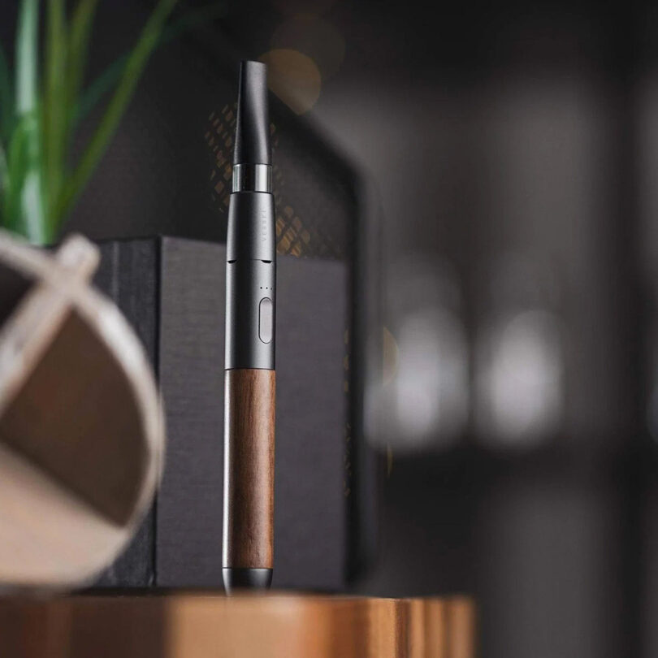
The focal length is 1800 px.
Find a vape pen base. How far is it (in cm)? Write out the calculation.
Position in the image: (246, 578)
Edges: (223, 579), (271, 578)
Size in pixels = sqrt((271 - 223)^2 + (579 - 578)^2) = 48 px
Physical size ≈ 1.3 cm
Depth = focal length * physical size / size in pixels = 1800 * 1.3 / 48 = 48.8 cm
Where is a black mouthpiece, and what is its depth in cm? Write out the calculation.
Position in the image: (253, 116)
Edges: (253, 62), (253, 163)
Size in pixels = 163 - 62 = 101 px
Physical size ≈ 2.8 cm
Depth = focal length * physical size / size in pixels = 1800 * 2.8 / 101 = 49.9 cm
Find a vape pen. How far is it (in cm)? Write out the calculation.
Position in the image: (250, 346)
Edges: (246, 586), (254, 62)
Size in pixels = sqrt((254 - 246)^2 + (586 - 62)^2) = 524 px
Physical size ≈ 14.4 cm
Depth = focal length * physical size / size in pixels = 1800 * 14.4 / 524 = 49.5 cm
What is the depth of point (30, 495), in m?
0.480
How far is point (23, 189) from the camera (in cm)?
61.1
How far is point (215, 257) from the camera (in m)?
0.574
